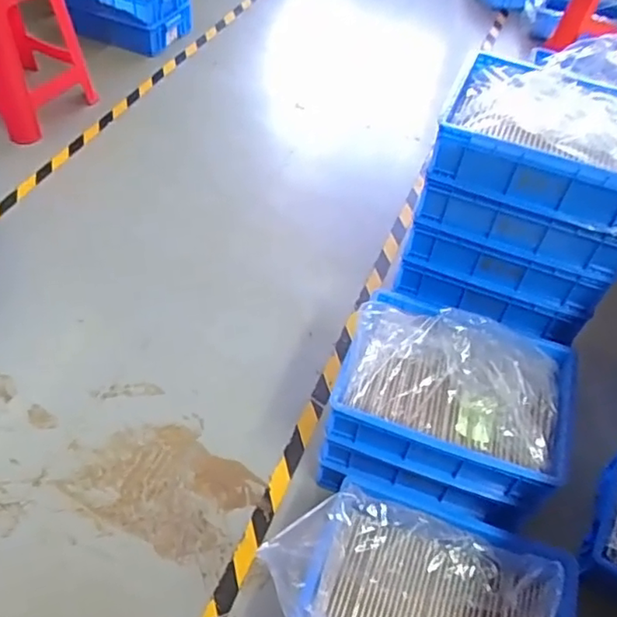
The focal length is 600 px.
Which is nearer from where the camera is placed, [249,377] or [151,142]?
[249,377]

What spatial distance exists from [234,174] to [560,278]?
3.815ft

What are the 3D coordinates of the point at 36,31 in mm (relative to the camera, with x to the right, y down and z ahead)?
(-903, -914, 2052)

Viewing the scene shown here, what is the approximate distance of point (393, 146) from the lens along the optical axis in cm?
210.5

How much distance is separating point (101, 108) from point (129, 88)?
151 mm

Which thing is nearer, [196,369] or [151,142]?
[196,369]

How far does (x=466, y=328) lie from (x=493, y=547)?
1.256ft

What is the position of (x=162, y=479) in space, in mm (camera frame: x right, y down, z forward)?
(-304, 356, 1230)

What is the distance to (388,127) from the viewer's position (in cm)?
217.5

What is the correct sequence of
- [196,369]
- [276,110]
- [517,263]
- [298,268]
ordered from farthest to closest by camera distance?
1. [276,110]
2. [298,268]
3. [196,369]
4. [517,263]

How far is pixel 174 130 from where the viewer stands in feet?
6.686

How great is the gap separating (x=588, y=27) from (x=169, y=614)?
2.559 metres

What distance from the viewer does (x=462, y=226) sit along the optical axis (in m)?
1.189

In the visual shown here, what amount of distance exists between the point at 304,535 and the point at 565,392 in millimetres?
541

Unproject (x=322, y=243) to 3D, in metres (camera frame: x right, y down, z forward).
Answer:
(0.043, -0.192, 1.816)

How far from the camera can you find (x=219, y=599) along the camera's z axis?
1080 millimetres

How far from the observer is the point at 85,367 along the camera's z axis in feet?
4.606

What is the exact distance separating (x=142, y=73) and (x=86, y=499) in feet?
5.327

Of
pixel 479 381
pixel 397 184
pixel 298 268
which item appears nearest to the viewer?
pixel 479 381

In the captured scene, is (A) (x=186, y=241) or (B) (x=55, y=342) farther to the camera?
(A) (x=186, y=241)

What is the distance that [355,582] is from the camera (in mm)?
971

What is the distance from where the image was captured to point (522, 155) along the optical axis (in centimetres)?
104.3

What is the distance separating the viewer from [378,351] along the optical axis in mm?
1072
